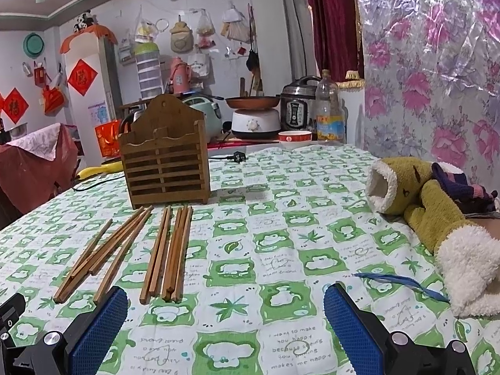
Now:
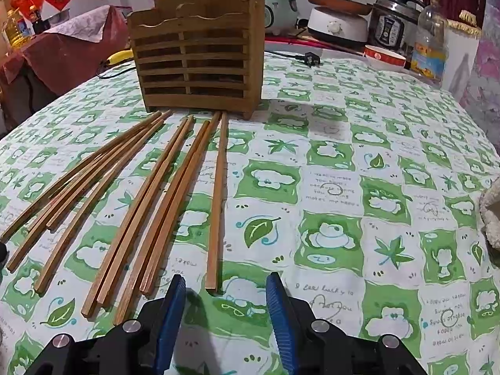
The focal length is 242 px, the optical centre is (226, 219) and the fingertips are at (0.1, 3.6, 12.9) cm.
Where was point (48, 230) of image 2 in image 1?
[89, 274]
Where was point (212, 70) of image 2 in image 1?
[179, 173]
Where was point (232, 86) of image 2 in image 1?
[193, 182]
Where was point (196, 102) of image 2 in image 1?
[169, 197]
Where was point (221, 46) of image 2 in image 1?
[183, 156]
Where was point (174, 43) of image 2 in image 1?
[153, 157]
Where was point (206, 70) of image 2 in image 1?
[175, 174]
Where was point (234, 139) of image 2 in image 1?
[201, 213]
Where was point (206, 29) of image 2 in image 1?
[173, 146]
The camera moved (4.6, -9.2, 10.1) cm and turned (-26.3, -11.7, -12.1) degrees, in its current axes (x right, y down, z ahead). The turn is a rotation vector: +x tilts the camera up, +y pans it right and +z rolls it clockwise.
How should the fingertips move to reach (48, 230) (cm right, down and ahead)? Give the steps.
Match in image 1: (89, 274)
Lens distortion: too large to triangulate
Estimated depth ≈ 16.1 cm
Right of the camera ≈ -14.8 cm
Down from the camera ≈ 0.9 cm
From the fingertips = (right, down, depth) − fingertips = (-14.8, 0.9, 16.1) − (0.1, 3.6, 12.9) = (-14.9, -2.7, 3.2) cm
Is that point where the fingertips would close? no
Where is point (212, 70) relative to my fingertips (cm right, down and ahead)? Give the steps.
Match in image 1: (179, 173)
Lens distortion: significant, but it mostly cancels in the depth
Corrected for the turn = (179, 173) rotated by (26.3, 11.7, 12.1) degrees = (251, 33)
Shift in x = 251 − 212 = 39 px
Pixels from centre = 251 − 226 = 25 px
Depth = (focal length × move right − pixels from centre × move ahead) ÷ shift = (242 × 4.6 − 25 × 10.1) ÷ 39 = (1113.2 − 252.5) ÷ 39 = 860.7 ÷ 39 = 22.1 cm
Right of the camera ≈ -1.4 cm
Down from the camera ≈ -15.8 cm
From the fingertips = (right, down, depth) − fingertips = (-1.4, -15.8, 22.1) − (0.1, 3.6, 12.9) = (-1.5, -19.4, 9.2) cm
Is that point where the fingertips would close? no
